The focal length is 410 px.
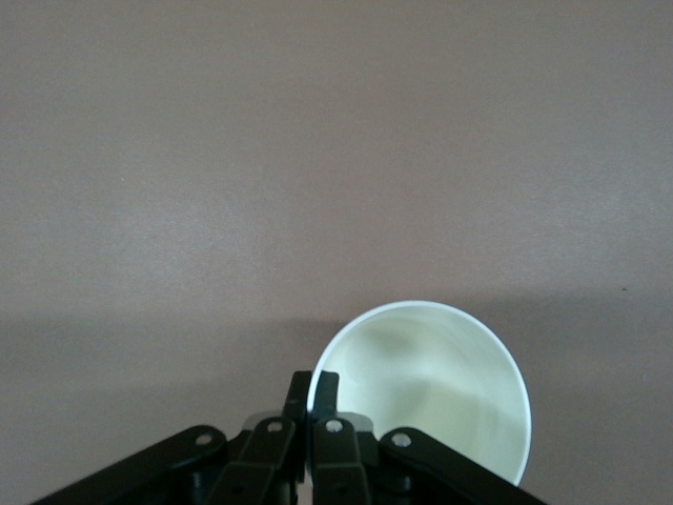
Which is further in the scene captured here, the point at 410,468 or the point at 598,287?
the point at 598,287

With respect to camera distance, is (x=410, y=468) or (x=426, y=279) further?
(x=426, y=279)

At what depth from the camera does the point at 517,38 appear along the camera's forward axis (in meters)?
0.232

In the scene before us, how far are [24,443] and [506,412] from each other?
25.3 centimetres

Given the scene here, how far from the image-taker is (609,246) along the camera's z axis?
226 millimetres

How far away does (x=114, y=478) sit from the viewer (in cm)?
9.5

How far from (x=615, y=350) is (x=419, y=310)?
0.141m

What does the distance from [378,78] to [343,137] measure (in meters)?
0.040

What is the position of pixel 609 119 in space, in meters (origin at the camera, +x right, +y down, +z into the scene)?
(0.153, -0.078, 0.229)

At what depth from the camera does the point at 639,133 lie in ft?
0.750

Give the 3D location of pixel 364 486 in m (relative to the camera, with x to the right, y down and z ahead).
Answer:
(0.005, 0.050, 0.088)

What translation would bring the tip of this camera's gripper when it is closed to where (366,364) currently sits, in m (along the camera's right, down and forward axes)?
(0.024, -0.006, 0.049)

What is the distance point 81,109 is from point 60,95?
0.050 feet

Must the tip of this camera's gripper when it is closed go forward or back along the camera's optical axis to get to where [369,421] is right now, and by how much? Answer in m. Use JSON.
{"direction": "back", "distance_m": 0.037}

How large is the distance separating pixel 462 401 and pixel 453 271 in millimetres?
73

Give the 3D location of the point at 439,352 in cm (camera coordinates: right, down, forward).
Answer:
(4.7, 4.5, 19.1)

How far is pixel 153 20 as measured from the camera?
0.774ft

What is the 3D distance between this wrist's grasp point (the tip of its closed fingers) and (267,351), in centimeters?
6.9

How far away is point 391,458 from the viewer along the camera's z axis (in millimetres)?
106

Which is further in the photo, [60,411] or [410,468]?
[60,411]

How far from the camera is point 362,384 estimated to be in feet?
0.703

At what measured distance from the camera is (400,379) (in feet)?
0.691

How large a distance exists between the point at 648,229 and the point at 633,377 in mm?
82

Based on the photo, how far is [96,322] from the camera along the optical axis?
0.228 m

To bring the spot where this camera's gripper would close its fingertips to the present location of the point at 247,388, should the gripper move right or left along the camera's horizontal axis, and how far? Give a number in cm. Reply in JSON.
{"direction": "left", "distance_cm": 4.1}
